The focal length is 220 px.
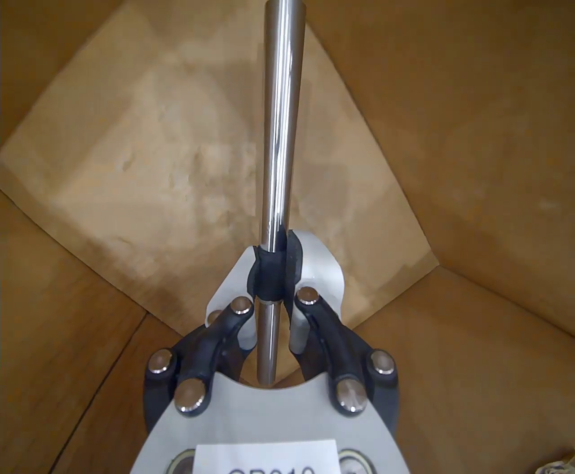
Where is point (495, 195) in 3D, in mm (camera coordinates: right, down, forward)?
(98, -19, 93)

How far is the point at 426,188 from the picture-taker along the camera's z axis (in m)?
0.14

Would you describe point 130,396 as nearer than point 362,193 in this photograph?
Yes

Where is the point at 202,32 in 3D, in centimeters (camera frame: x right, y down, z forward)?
(-4.7, -12.2, 12.1)

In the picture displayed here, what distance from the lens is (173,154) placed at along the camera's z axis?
5.51 inches

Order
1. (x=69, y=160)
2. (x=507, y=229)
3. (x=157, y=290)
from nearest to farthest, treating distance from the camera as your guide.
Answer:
(x=507, y=229)
(x=69, y=160)
(x=157, y=290)

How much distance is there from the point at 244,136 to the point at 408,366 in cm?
21.4

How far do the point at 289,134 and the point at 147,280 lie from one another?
0.486 feet

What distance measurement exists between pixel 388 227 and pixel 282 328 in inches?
5.14

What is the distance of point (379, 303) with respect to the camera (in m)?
0.21

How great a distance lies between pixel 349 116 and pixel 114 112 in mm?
152

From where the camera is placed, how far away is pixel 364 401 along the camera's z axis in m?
0.06

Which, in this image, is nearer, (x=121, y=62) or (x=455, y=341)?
(x=121, y=62)

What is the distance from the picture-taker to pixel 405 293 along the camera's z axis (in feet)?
0.69

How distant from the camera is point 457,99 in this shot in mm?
78

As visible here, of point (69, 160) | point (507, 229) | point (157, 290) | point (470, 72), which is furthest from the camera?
point (157, 290)

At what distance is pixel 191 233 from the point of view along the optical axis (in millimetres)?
158

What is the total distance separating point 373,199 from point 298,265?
0.11 meters

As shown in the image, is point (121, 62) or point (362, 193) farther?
point (362, 193)

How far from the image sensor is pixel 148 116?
130mm

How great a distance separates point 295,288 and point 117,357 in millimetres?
126

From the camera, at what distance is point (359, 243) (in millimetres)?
185

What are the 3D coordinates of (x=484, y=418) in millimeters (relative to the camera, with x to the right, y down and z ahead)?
(122, 109, 116)
